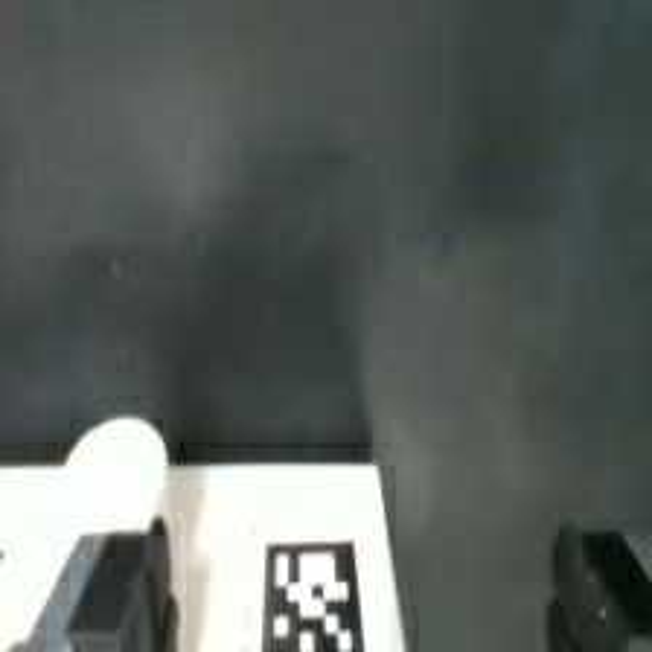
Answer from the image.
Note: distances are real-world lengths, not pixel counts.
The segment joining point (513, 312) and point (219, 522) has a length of 78 mm.
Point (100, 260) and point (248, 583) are 53 mm apart.
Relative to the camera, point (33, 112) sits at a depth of 95 mm.
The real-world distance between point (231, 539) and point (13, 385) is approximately 57 mm.
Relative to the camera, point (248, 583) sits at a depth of 104 mm.
